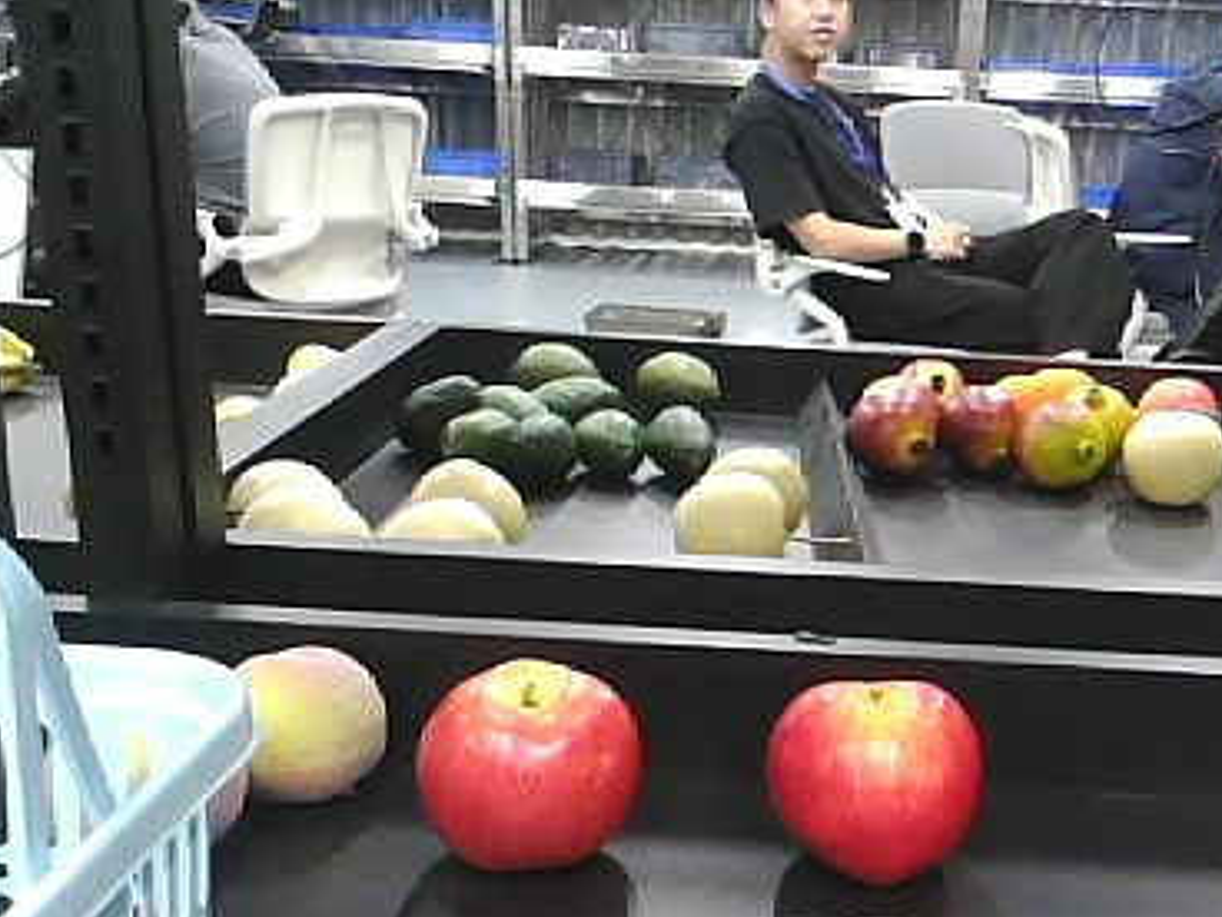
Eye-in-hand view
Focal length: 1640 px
Q: If you were aiming the camera, would you swing it right or left to put the red apple dead centre?
A: right
Q: Should a centred tool travel towards or away from the right side of the frame to grab the red apple?
A: towards
